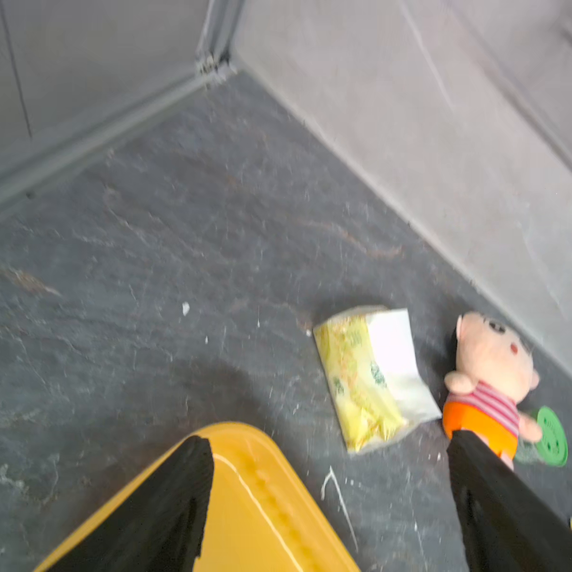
[request] Horizontally, is the gripper to the left or right of the plush doll in the frame?
[1] right
[2] left
[reply] [2] left
[request] If the gripper moves to the left, does it get farther from the yellow tissue pack?
[1] Yes
[2] No
[reply] [1] Yes
[request] Can you tell me whether moving the gripper 3.7 inches forward would leave its fingertips short of the yellow tissue pack?
[1] Yes
[2] No
[reply] [1] Yes
